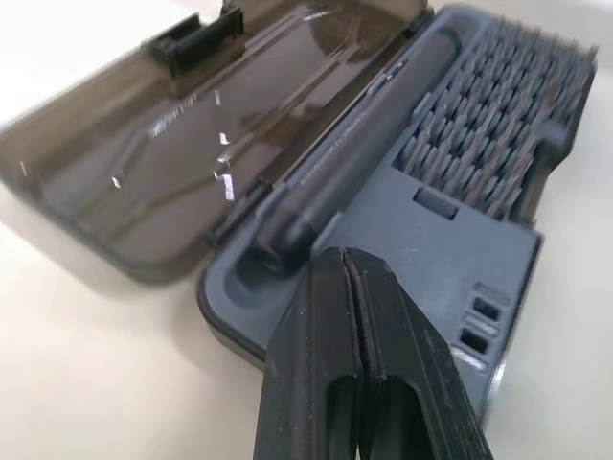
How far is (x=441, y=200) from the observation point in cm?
12.2

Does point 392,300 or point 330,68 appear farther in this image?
point 330,68

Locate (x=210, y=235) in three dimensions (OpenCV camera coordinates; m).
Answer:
(-0.028, 0.001, 0.112)

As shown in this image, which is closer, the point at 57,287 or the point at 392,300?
the point at 392,300

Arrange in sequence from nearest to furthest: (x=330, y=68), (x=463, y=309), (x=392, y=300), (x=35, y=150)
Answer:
(x=392, y=300), (x=463, y=309), (x=35, y=150), (x=330, y=68)

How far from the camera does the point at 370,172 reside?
125 mm

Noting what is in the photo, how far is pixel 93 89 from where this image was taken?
0.154 metres

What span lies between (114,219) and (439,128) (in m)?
0.117

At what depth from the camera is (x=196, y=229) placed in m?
0.123

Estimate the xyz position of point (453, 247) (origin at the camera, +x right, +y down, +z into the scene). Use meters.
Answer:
(0.044, 0.005, 0.113)

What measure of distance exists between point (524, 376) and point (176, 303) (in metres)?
0.102

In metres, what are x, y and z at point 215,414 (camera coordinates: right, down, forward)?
(-0.023, 0.047, 0.096)

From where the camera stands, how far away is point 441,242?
0.113 meters

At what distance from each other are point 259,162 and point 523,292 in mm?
96

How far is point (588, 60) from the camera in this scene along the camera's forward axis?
0.538 ft

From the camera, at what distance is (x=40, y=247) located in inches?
4.58

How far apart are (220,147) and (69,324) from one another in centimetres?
7.8

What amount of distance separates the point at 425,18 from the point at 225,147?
121mm

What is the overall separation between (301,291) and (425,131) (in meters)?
0.084

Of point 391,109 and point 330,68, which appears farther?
point 330,68

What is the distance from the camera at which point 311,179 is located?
0.374ft

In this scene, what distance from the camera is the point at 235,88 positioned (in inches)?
6.41

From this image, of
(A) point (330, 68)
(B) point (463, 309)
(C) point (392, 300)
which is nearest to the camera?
(C) point (392, 300)
